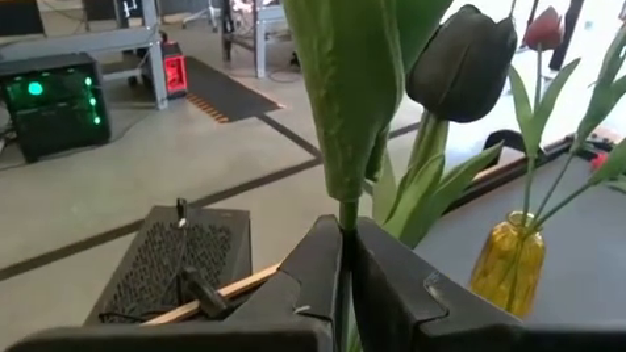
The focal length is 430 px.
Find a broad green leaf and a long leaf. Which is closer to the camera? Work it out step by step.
Broad green leaf: pixel (622, 158), depth ≈ 33.1 cm
Long leaf: pixel (517, 86), depth ≈ 43.6 cm
Comparison: 33.1 < 43.6
Closer to the camera: broad green leaf
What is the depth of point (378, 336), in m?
0.077
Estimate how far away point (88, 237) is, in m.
1.855
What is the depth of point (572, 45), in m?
3.563
